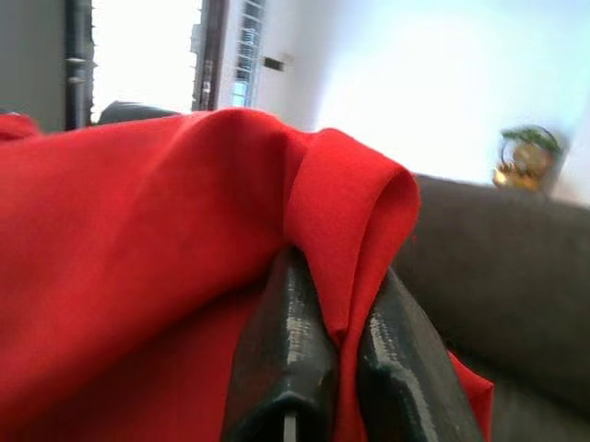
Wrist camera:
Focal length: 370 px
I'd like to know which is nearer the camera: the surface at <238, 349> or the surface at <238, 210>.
The surface at <238, 349> is in front.

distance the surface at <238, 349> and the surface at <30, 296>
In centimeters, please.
Just about 5cm.

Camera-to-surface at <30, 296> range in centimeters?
8cm from the camera.

